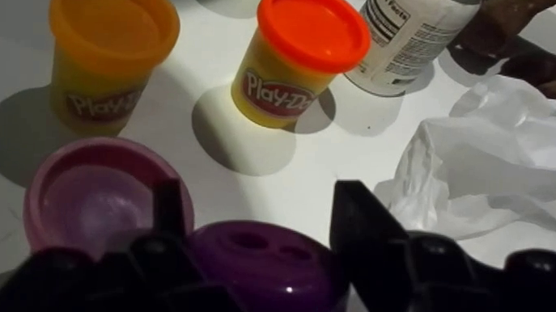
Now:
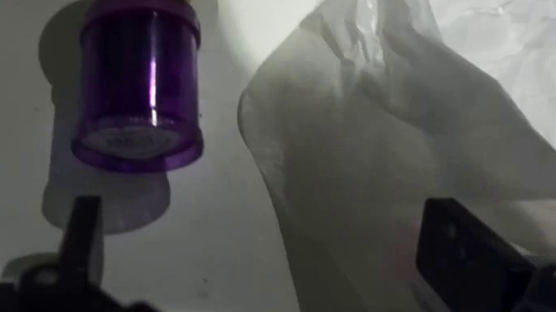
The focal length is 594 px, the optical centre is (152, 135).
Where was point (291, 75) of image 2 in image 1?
out of view
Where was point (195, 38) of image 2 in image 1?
out of view
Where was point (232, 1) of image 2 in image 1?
hidden
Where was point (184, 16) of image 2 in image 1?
out of view
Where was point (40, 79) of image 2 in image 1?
out of view
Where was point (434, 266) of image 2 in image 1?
on the gripper
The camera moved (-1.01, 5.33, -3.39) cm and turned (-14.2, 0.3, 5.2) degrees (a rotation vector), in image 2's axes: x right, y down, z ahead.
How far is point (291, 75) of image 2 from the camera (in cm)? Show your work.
Match in image 1: out of view, so can't triangulate
Depth by eye ≈ 25.5 cm
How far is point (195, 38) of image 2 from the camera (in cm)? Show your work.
Match in image 1: out of view, so can't triangulate
Depth by eye ≈ 21.4 cm
